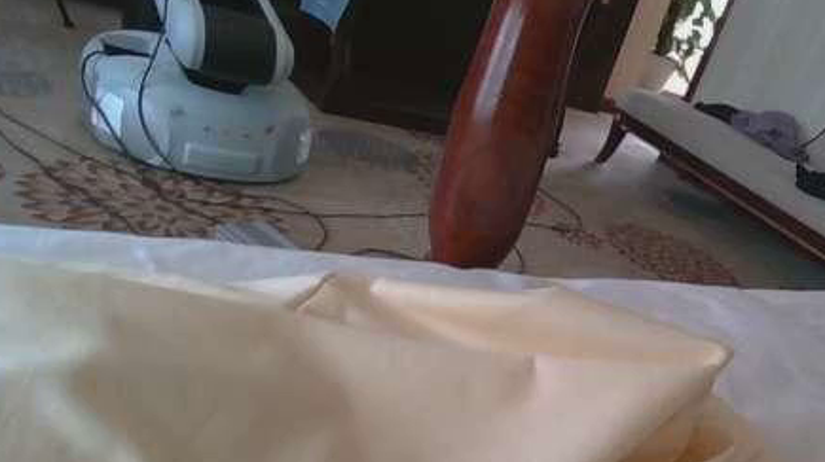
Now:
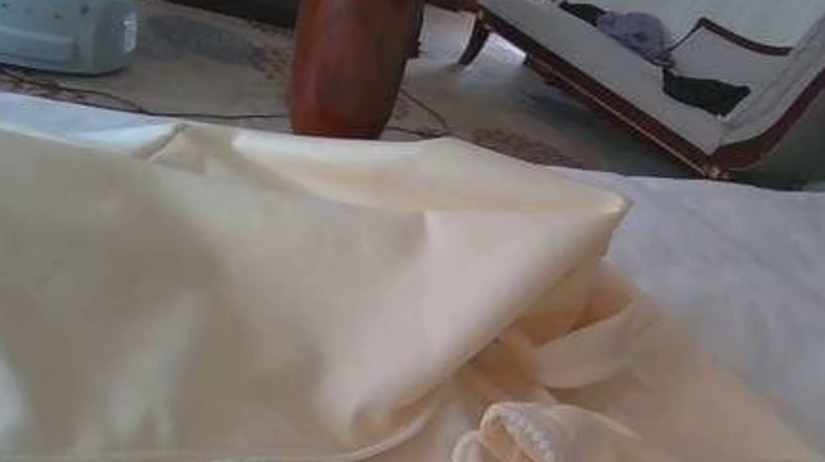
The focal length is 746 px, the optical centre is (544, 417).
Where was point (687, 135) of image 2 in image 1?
[820, 229]
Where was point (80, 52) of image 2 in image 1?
[262, 164]
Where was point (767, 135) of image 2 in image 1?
out of view
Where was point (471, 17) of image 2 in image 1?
[609, 118]
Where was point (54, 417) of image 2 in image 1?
out of view
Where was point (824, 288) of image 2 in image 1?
out of view
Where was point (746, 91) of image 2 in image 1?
out of view
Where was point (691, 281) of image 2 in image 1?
[805, 405]
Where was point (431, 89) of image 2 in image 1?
[567, 187]
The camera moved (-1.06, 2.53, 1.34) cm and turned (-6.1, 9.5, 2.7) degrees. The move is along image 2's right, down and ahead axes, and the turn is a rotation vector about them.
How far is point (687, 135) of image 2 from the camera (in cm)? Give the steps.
Match in image 1: (820, 229)
Lens distortion: small
With the camera's turn undone = (820, 229) rotated by (6.1, -9.5, -2.7) degrees = (682, 143)
Parallax in y = 143 - 135 = 8 px, too small to triangulate
Depth ≈ 289.1 cm
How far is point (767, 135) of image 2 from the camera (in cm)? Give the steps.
Match in image 1: out of view, so can't triangulate
Depth ≈ 271.0 cm
